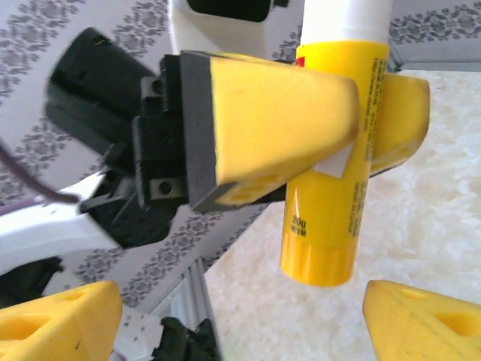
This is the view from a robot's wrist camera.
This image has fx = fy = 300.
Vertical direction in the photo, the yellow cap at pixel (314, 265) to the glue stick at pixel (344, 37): up.
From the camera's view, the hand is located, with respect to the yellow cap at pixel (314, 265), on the left.
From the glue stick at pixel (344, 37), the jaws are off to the left as seen in the photo.
